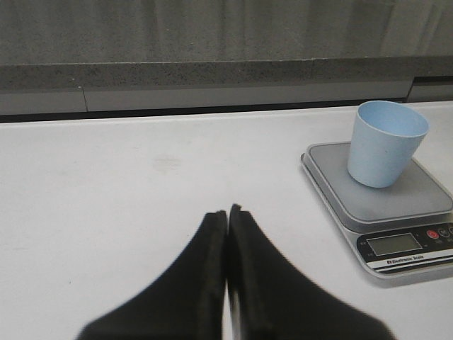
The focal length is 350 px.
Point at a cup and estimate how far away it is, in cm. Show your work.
Location: (375, 161)
Edges: (373, 186), (397, 104)
Apparent size = sqrt((397 - 373)^2 + (186 - 104)^2) = 85 px
Real size ≈ 10.0 cm
Distance from the camera = focal length * real size / apparent size = 350 * 10.0 / 85 = 41.2 cm
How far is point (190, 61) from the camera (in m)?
0.543
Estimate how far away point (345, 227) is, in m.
0.390
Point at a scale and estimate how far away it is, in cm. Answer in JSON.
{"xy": [397, 227], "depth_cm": 38.5}
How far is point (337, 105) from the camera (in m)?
0.670
